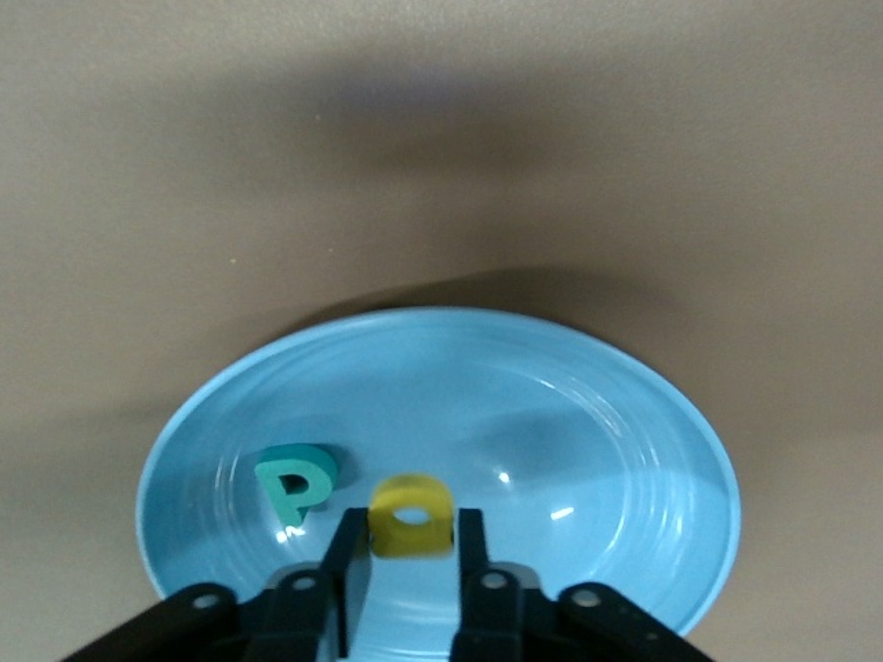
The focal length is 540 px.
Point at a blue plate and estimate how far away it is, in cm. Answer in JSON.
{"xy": [599, 476], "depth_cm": 18.5}
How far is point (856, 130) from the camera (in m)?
0.14
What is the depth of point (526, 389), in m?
0.17
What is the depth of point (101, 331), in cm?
16.3
